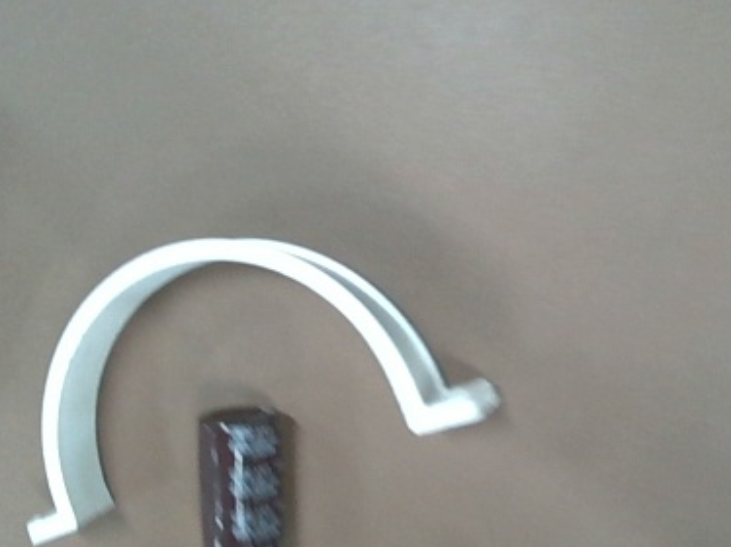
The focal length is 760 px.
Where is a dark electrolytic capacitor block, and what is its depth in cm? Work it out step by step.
Position in the image: (245, 491)
Endpoints: (200, 495), (288, 495)
Apparent size = 288 - 200 = 88 px
Real size: about 3.3 cm
Depth = focal length * real size / apparent size = 760 * 3.3 / 88 = 28.5 cm
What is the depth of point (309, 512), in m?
0.302
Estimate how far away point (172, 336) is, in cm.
30.4
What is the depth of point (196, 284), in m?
0.297
